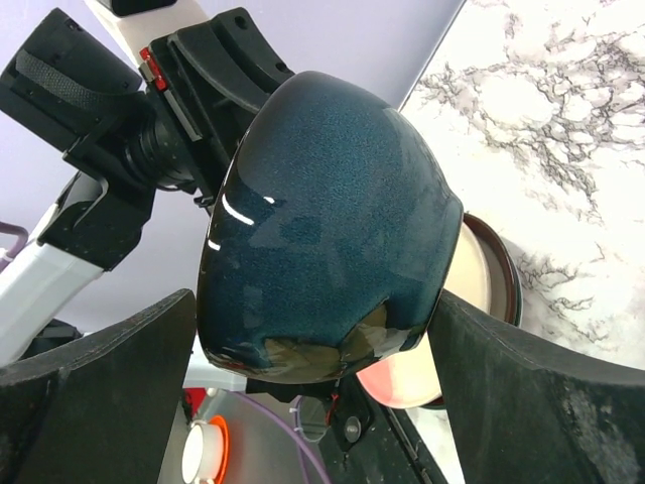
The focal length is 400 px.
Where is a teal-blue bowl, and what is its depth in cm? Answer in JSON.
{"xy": [323, 222], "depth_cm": 10.5}
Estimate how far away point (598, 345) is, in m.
0.308
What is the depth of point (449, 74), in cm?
56.9
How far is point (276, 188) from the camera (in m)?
0.105
